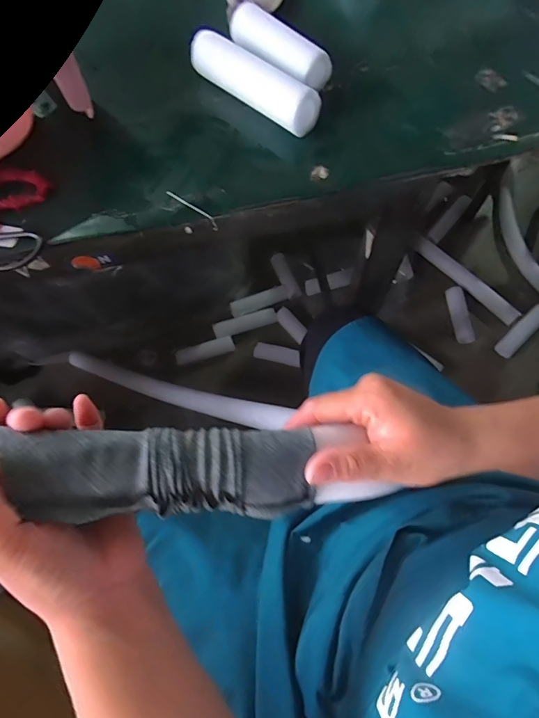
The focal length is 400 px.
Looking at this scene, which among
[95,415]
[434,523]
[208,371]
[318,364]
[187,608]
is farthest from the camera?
[208,371]

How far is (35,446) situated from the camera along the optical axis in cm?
20.9

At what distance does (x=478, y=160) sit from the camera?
1.440ft

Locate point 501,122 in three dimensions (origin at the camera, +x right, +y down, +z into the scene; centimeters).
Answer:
(25.8, -26.3, 45.0)

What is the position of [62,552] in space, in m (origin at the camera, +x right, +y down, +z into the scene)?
(-0.104, 0.097, 0.203)

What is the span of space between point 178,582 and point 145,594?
0.675ft

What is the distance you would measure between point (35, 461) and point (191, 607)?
285mm

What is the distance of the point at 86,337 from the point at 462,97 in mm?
1009

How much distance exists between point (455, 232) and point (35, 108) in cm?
116.9

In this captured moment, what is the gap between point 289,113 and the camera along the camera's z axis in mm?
435

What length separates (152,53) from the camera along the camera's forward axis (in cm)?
51.6

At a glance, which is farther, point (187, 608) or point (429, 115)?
point (429, 115)

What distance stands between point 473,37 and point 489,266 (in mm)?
869

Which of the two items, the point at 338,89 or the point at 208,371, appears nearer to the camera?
the point at 338,89

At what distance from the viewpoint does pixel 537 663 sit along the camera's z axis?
0.566 feet

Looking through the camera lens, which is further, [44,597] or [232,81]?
[232,81]

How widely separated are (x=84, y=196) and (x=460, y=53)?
0.47m

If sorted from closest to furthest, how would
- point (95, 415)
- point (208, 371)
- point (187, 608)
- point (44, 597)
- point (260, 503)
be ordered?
point (44, 597) < point (260, 503) < point (95, 415) < point (187, 608) < point (208, 371)

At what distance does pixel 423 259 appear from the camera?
120.3 cm

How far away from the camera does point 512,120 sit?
0.45 metres

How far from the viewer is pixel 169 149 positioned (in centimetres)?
45.3

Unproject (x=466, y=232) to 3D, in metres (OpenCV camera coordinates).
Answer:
(0.617, -0.397, 1.261)

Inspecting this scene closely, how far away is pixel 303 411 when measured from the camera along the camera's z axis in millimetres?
271
